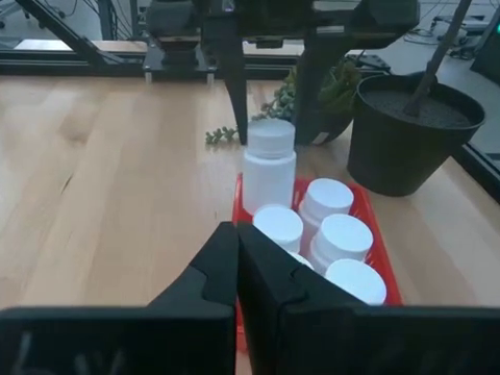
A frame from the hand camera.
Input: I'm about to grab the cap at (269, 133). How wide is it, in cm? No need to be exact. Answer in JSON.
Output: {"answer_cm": 3}
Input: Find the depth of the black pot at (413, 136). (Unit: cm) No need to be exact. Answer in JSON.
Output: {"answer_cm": 32}
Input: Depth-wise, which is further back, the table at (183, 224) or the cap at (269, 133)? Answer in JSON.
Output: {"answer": "table"}
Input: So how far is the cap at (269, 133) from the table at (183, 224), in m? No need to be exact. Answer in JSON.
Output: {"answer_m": 0.14}
